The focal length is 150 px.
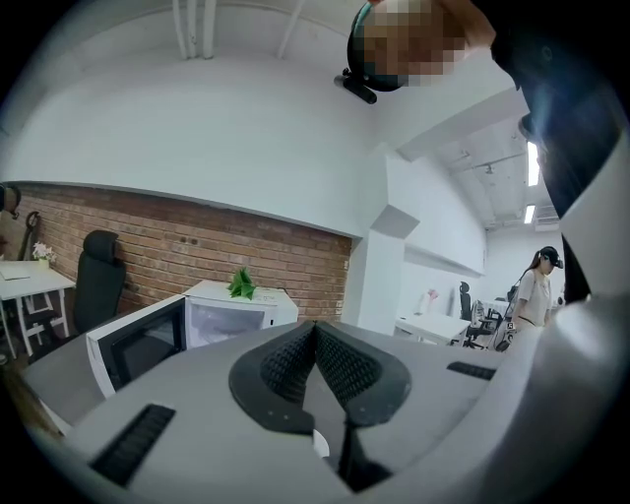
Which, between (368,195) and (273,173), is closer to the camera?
(273,173)

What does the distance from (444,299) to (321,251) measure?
2.361 metres

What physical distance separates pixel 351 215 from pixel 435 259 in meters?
1.564

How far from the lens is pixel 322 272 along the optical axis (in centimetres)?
104.6

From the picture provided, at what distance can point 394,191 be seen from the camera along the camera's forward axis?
0.882 metres

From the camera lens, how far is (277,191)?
803 millimetres

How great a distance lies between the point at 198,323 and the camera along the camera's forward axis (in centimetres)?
50.2

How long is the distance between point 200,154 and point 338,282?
4.032ft

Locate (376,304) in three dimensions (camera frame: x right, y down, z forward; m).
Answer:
(0.450, 0.390, 0.982)

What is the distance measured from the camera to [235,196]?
28.09 inches

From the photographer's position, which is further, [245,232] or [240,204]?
[245,232]

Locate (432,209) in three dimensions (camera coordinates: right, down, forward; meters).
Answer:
(1.491, -0.520, 1.535)

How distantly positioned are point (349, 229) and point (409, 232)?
53.2cm

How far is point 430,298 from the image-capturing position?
1.474 metres

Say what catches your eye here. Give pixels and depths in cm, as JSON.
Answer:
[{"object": "brick wall", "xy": [285, 261], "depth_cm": 94.7}]

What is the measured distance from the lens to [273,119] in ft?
2.598

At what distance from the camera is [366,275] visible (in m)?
0.959

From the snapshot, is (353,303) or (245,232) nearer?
(245,232)
